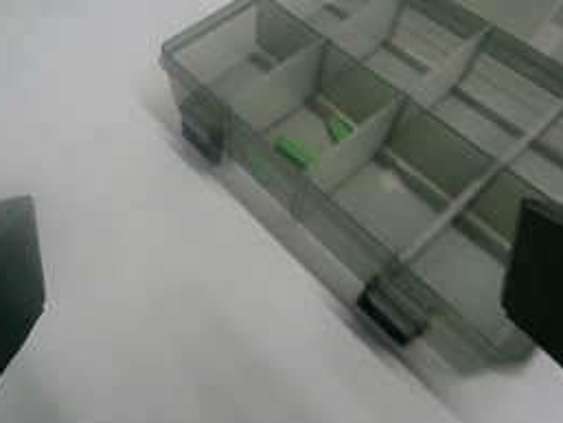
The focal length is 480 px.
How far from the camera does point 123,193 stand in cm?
23.1

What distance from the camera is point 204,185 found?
0.236 meters

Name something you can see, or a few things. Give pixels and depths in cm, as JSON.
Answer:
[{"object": "box", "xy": [419, 150], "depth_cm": 23.0}]

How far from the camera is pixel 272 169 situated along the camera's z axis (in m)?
0.208

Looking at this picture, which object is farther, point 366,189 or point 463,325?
point 366,189

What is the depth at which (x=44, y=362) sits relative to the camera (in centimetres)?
19.3

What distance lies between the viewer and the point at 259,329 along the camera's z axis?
0.676 ft

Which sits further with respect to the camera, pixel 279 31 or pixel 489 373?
pixel 279 31

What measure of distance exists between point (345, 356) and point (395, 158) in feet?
0.331

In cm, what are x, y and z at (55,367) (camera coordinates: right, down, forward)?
(-9.5, 6.5, 19.2)

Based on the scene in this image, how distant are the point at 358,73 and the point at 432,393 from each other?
0.142m

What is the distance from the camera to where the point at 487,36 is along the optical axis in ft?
0.784

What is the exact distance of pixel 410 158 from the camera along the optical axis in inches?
9.45

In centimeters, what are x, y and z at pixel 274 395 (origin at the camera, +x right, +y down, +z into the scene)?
(-0.3, 7.4, 19.5)

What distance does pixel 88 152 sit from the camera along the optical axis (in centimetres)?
24.1

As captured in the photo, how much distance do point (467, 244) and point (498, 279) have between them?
0.019 metres

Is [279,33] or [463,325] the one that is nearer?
[463,325]

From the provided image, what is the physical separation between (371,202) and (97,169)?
13.8 cm
